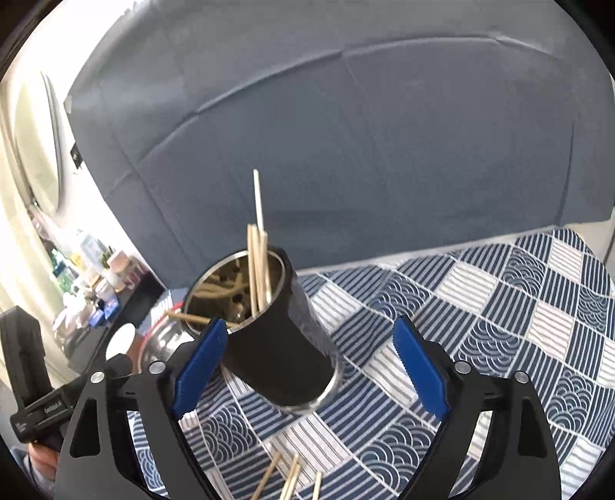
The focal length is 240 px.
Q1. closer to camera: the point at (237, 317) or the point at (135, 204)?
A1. The point at (237, 317), by the look of it.

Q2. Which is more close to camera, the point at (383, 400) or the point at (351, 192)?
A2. That's the point at (383, 400).

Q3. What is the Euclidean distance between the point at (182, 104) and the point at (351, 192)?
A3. Around 28.5 cm.

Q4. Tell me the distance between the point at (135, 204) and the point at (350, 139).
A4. About 44.4 cm apart.

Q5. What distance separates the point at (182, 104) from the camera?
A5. Approximately 26.1 cm.

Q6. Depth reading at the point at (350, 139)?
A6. Close to 26.8 cm.

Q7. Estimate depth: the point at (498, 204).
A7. It's 26.8 cm away.

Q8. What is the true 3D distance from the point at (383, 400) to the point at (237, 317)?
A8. I'd say 18.3 cm.

